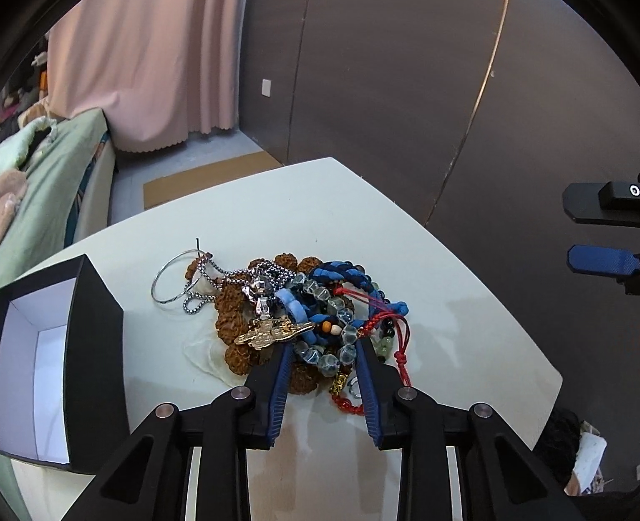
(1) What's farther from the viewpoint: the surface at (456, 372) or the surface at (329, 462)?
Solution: the surface at (456, 372)
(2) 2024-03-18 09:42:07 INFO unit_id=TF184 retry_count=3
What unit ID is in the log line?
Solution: TF184
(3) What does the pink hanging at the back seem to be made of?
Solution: It seems to be made of fabric.
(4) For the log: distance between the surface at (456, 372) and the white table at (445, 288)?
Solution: 69 mm
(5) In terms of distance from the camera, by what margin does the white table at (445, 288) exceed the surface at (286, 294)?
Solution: 54 mm
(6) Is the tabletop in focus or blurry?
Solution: The tabletop and the things on it are mostly in focus.
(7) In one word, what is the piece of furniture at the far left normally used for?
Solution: Sleeping
